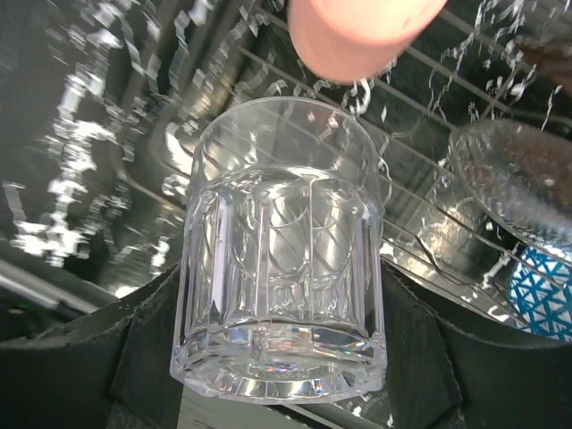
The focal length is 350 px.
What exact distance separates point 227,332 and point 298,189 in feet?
0.15

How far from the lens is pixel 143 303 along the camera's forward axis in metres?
0.09

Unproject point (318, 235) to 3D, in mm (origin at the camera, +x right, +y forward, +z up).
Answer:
(9, 104, -5)

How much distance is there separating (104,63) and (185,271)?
0.849 ft

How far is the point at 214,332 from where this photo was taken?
9.3 centimetres

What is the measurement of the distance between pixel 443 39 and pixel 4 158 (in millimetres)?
399

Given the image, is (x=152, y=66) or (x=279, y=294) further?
(x=152, y=66)

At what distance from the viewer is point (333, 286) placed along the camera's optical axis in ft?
0.33

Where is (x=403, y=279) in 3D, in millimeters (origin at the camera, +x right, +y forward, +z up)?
(36, 112, -19)

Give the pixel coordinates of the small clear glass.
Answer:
(281, 250)

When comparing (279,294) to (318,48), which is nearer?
(279,294)

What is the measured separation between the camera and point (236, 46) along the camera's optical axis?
281mm

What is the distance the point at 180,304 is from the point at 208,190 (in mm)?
38

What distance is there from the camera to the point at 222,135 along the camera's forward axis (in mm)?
130

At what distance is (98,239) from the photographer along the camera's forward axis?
0.34 m

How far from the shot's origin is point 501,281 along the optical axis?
336mm

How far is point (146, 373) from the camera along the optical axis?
0.08 meters

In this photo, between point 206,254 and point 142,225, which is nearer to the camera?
point 206,254
